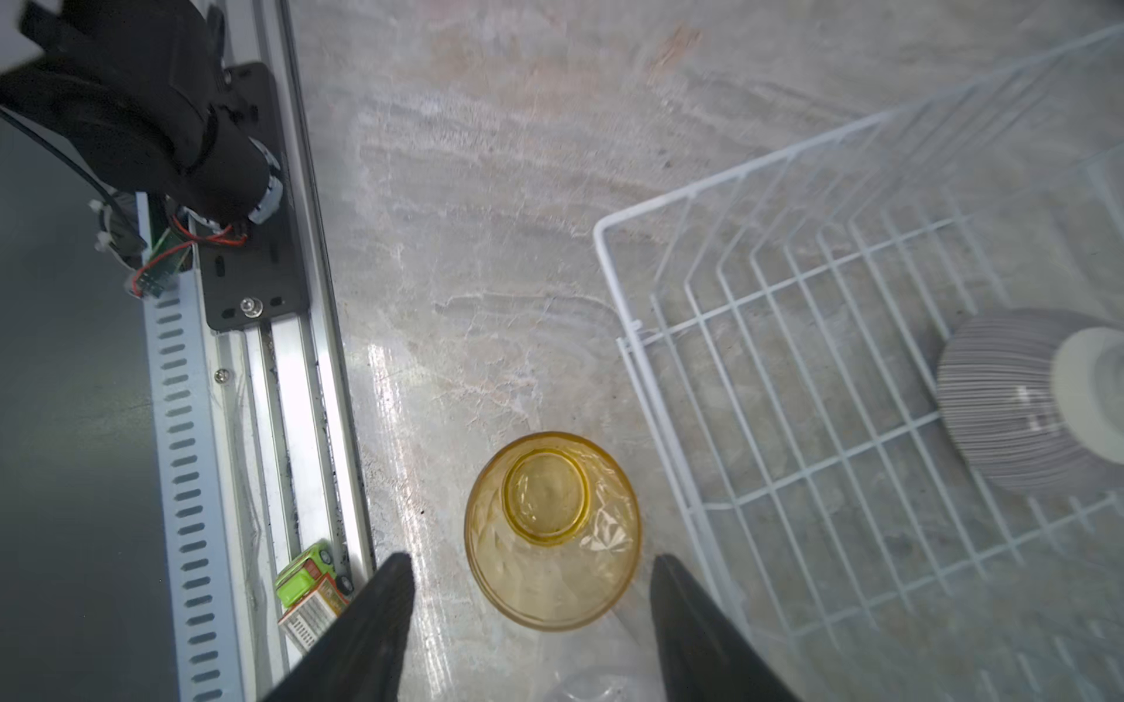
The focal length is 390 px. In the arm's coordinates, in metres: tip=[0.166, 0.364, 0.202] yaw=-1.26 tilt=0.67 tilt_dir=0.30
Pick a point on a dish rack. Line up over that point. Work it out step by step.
Dish rack: pixel (798, 279)
Spot straight below the gripper: (525, 484)
Error right in the picture ≈ 0.205 m
Error up in the picture ≈ 0.138 m
Picture right, in the arm's axes = (cos(yaw), sin(yaw)) = (cos(-1.26), sin(-1.26)) = (0.306, -0.952)
Picture up, in the arm's axes = (-sin(yaw), cos(yaw)) = (0.952, 0.306)
Move = error right · picture right + error up · picture up = 0.205 · (0.306, -0.952) + 0.138 · (0.952, 0.306) = (0.194, -0.153) m
New position = tip + move = (0.166, 0.364) + (0.194, -0.153) = (0.360, 0.211) m
Distance to move = √(0.194² + (-0.153)²) = 0.247 m
Lined up before moving (within 0.02 m)? 0.247 ≥ 0.02, so no
